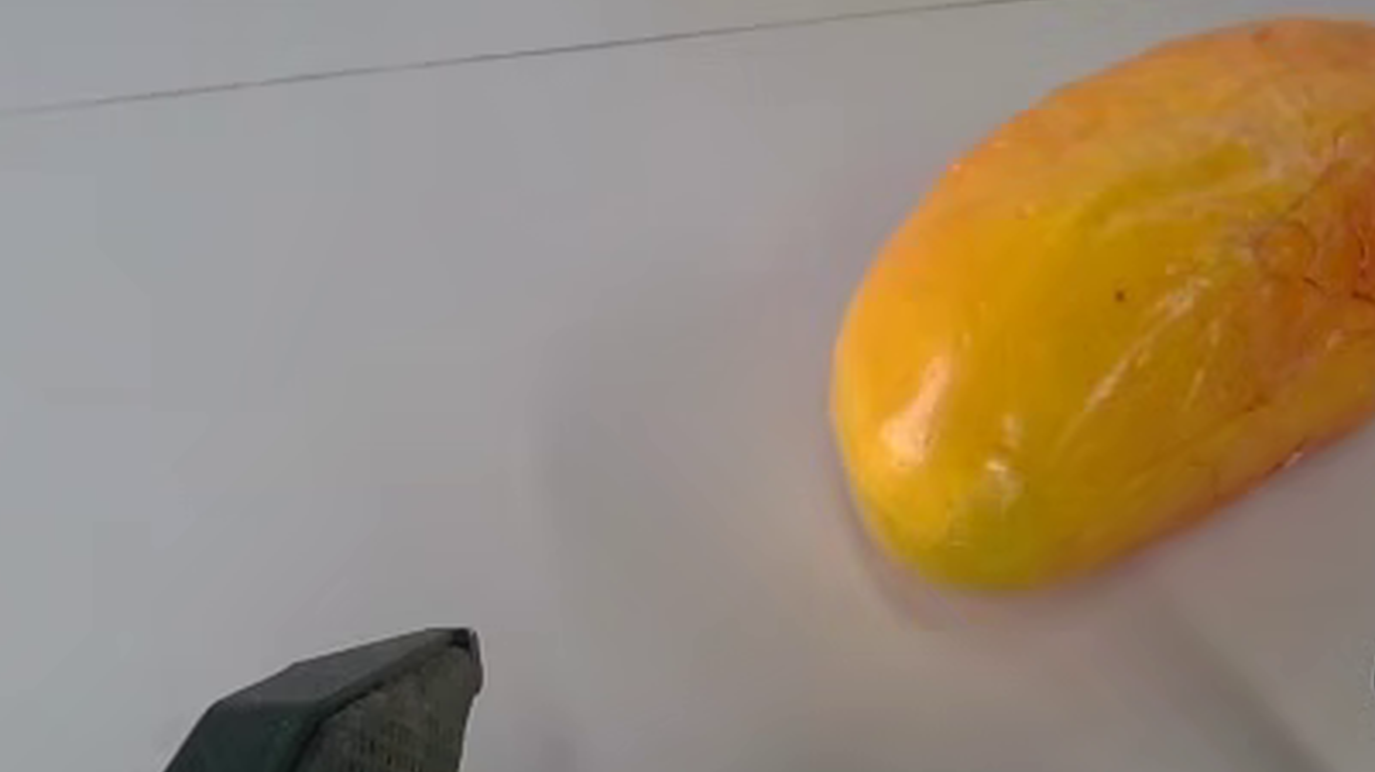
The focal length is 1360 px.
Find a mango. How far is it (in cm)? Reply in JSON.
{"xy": [1191, 296], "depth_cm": 13.4}
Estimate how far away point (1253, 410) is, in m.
0.14
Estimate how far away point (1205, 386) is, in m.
0.14
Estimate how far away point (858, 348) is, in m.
0.15
